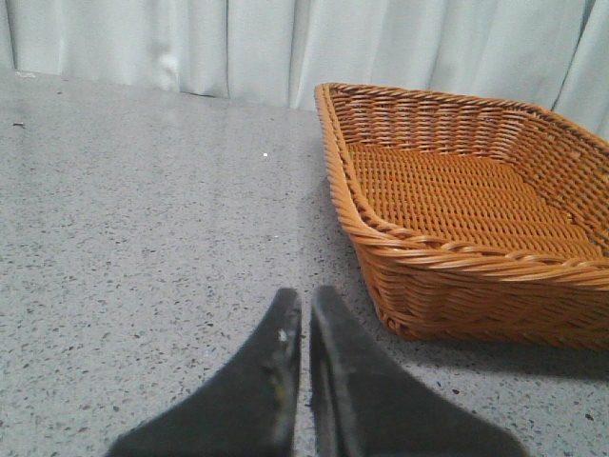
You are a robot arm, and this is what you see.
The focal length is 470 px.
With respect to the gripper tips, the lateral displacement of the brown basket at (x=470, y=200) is fourteen centimetres to the right.
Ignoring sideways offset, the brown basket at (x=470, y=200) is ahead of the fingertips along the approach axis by twenty-six centimetres.
